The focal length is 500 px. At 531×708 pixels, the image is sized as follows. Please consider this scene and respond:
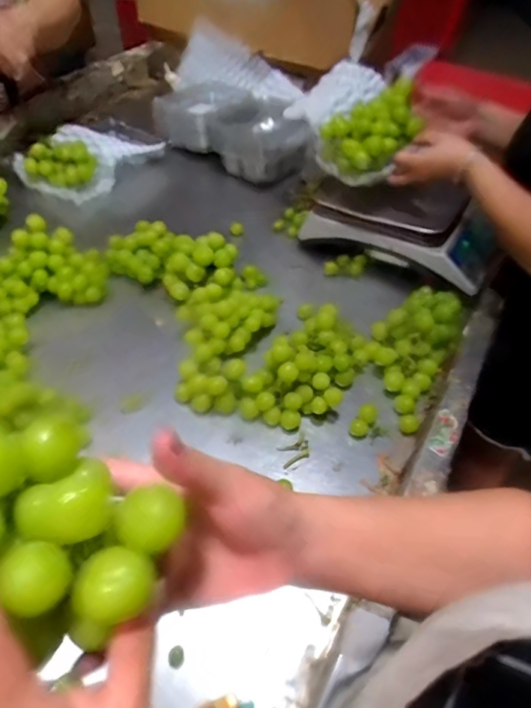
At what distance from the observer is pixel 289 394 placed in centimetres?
65.8

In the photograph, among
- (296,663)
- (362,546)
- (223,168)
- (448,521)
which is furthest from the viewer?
(223,168)

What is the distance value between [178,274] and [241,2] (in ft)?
2.870

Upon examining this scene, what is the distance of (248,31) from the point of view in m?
1.309

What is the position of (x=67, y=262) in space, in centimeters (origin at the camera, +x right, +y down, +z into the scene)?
(-32.8, -15.1, 82.4)

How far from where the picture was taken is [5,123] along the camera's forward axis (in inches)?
41.28

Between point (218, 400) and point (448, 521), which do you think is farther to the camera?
point (218, 400)

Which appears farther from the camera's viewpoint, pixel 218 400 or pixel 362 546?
pixel 218 400

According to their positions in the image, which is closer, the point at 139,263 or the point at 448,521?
the point at 448,521

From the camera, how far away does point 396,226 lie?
0.780 meters

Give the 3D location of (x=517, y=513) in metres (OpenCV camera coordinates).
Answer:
(0.167, 0.106, 0.333)

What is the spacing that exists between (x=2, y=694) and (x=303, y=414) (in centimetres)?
53.2

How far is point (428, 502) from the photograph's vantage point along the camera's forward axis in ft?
1.060

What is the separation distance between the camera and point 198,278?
0.763 metres

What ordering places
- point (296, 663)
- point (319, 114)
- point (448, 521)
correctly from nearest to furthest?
point (448, 521), point (296, 663), point (319, 114)

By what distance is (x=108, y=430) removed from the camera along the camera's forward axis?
2.197 feet

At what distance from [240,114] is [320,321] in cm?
61.6

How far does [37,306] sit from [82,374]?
0.560ft

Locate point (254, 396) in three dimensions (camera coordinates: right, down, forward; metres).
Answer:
(-0.015, 0.056, 0.661)

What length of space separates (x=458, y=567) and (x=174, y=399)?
1.543ft

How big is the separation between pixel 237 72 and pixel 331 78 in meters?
0.427

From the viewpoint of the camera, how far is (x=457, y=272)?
0.791 metres

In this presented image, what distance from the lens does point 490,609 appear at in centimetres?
22.6
